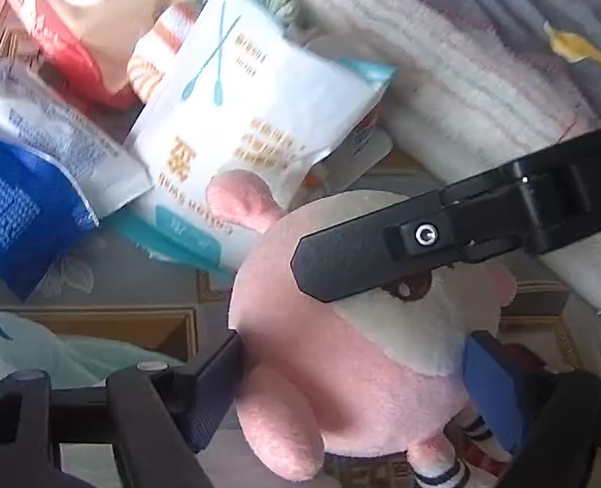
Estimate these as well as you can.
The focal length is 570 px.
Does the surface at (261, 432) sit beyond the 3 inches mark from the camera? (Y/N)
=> Y
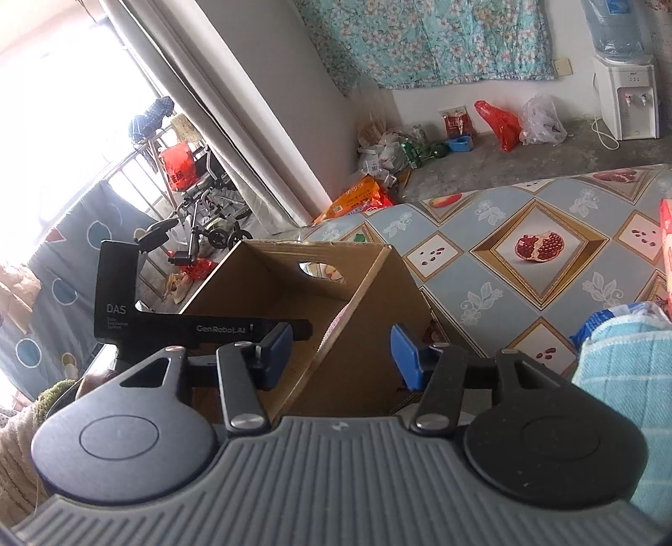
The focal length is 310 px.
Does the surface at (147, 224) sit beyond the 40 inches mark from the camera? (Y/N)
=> Y
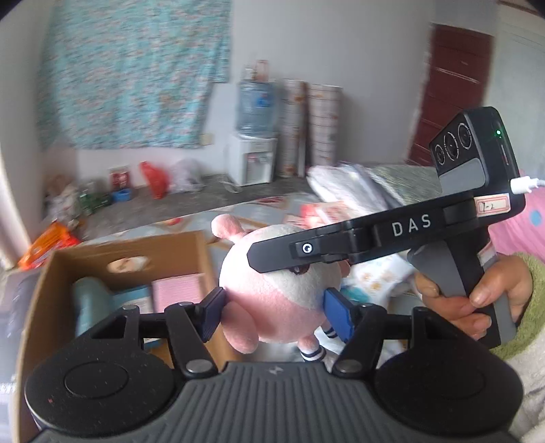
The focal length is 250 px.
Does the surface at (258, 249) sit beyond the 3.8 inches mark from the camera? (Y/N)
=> Y
